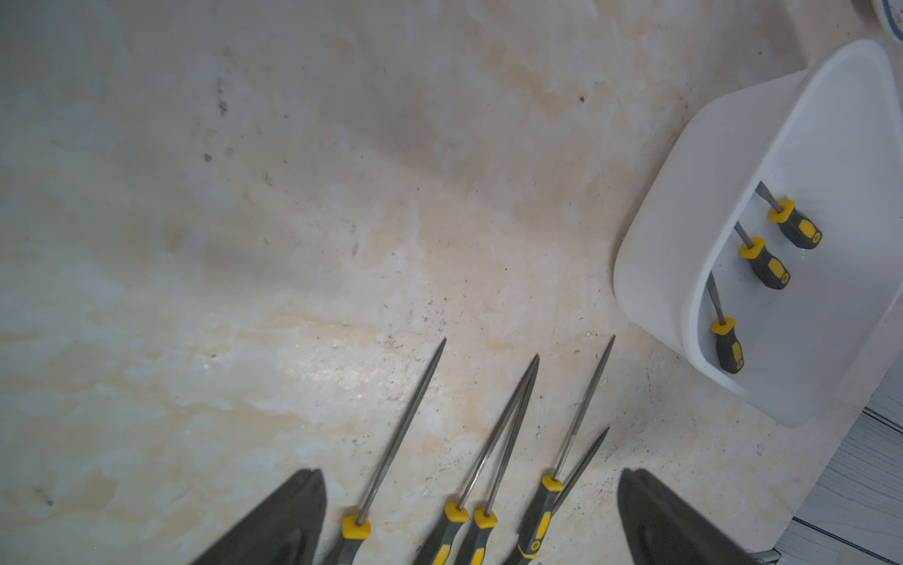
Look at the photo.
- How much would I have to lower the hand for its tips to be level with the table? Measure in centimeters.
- 8.4 cm
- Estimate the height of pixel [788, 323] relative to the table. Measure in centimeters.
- 2.0 cm
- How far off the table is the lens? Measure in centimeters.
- 15.2 cm
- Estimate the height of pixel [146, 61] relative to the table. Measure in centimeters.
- 0.0 cm
